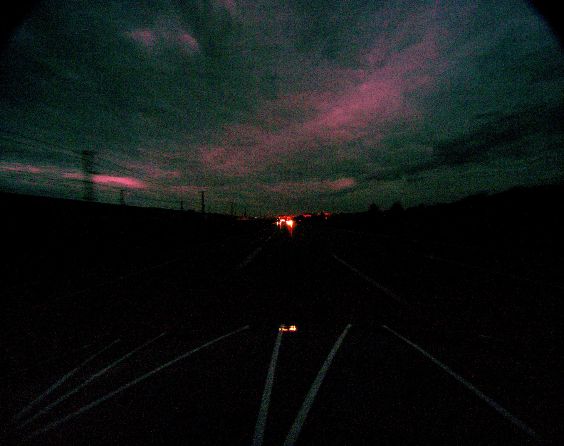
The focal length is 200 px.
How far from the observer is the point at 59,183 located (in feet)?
99.5

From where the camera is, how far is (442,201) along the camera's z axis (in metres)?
55.2

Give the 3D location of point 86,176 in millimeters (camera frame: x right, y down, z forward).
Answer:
(-30547, -7496, 30827)

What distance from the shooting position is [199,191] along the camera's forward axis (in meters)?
75.0

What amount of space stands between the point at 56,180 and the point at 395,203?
7979 cm

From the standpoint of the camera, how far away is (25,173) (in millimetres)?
23143

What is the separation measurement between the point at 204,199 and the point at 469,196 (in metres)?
77.1

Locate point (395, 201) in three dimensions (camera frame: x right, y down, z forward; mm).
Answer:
(37409, -7909, 65845)

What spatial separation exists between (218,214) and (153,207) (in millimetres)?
31739

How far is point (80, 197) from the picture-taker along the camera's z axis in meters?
30.5

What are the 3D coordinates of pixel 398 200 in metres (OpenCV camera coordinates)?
(38.18, -8.17, 65.39)

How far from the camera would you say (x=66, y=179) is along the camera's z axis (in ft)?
90.5

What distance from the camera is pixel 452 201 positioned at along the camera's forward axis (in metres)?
49.0

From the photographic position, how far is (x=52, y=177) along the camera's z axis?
25800 millimetres

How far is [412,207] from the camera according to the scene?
215 ft

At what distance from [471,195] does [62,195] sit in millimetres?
82003
